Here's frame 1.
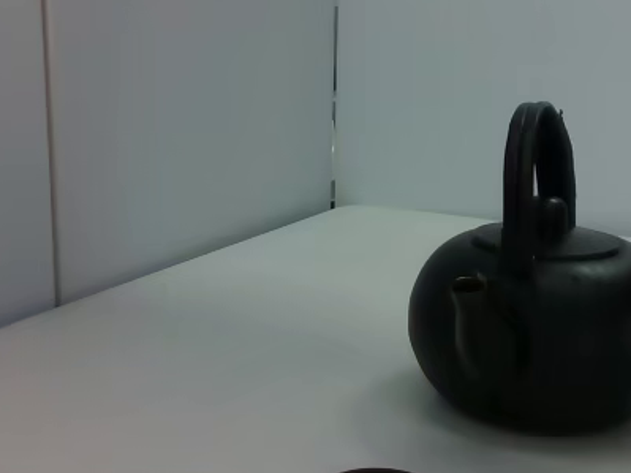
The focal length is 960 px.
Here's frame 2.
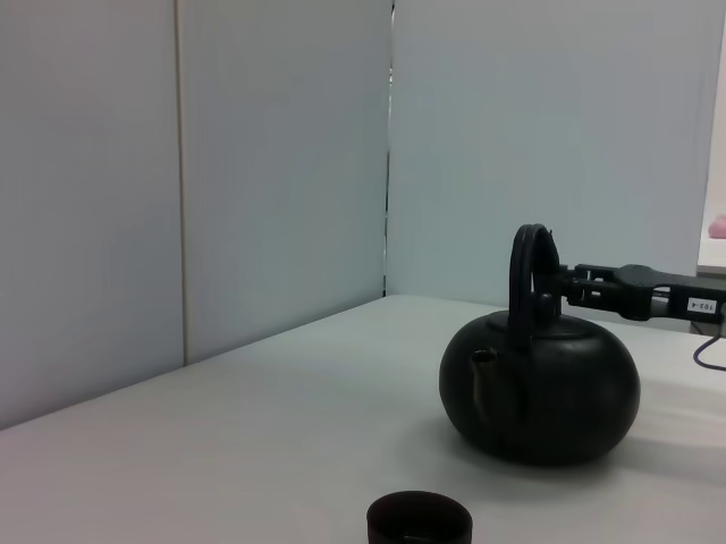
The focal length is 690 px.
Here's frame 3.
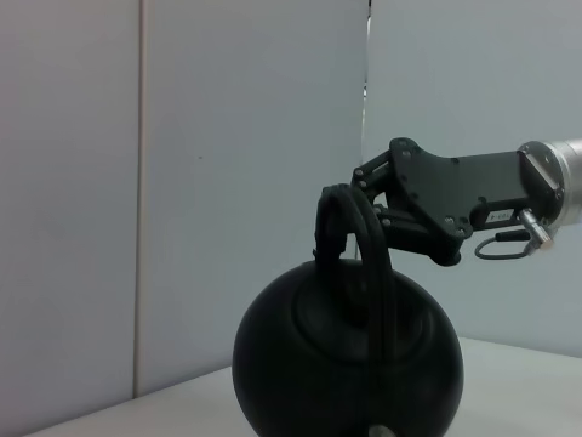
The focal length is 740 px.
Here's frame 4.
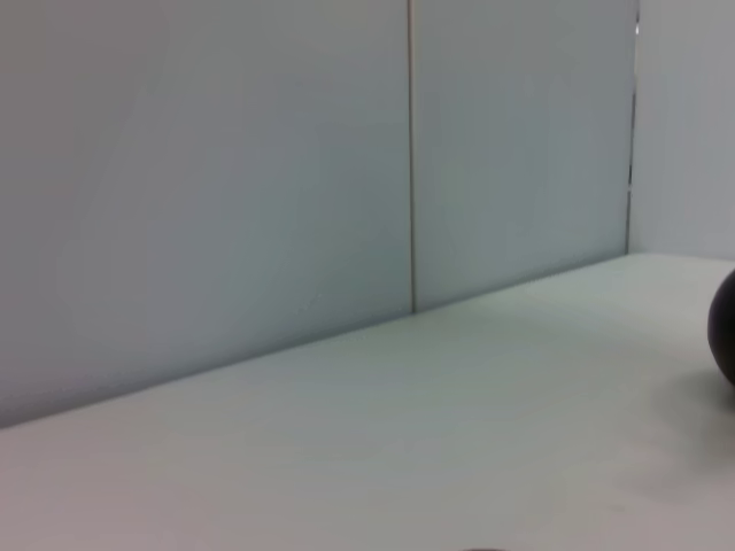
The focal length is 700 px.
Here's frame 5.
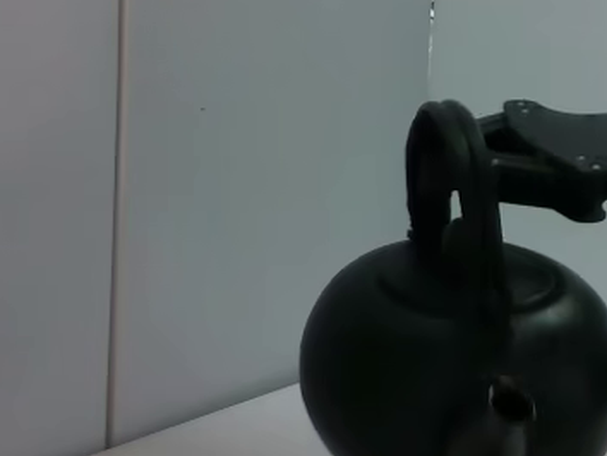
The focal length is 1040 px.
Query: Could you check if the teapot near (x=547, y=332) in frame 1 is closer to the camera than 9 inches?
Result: No
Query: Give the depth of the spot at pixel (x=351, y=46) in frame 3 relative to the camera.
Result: It's about 36.3 inches away.
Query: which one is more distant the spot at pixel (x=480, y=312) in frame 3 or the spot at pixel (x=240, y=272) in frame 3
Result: Probably the spot at pixel (x=480, y=312) in frame 3.
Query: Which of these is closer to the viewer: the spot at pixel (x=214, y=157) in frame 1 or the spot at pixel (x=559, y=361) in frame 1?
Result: The spot at pixel (x=559, y=361) in frame 1, by the look of it.
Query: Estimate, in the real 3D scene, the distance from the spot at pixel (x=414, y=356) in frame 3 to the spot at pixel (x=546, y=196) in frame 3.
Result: I get 5.8 inches.
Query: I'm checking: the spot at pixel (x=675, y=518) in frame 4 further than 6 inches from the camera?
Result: Yes
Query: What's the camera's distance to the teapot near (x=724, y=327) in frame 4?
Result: Around 16.0 inches.
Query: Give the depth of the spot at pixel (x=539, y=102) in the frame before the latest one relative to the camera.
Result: Its depth is about 29.5 inches.
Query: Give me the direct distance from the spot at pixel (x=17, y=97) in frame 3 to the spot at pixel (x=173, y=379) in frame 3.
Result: Around 11.7 inches, point to point.
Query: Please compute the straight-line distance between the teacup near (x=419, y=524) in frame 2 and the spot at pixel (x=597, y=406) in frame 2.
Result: Straight line: 5.9 inches.
